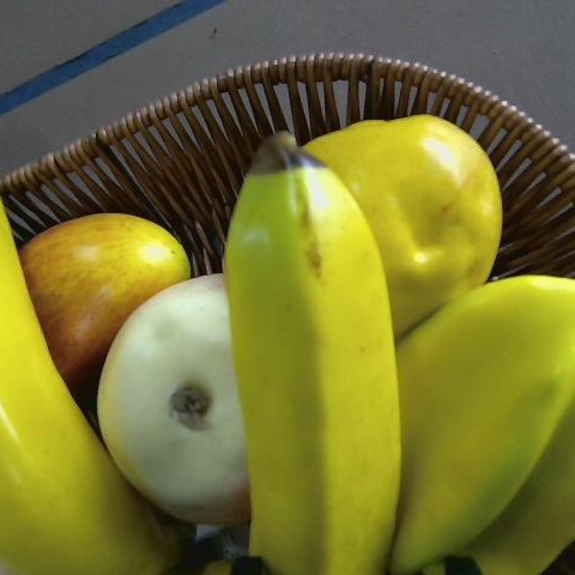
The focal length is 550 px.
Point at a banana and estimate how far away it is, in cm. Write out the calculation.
Location: (315, 362)
Opposite edges: (235, 362), (393, 348)
Span in pixels = sqrt((393 - 235)**2 + (362 - 348)**2) = 159 px
Real span ~ 3.4 cm
Distance from the camera = focal length * real span / span in pixels = 550 * 3.4 / 159 = 11.8 cm
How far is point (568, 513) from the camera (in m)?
0.143
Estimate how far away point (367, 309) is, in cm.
11.5
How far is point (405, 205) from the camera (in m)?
0.145
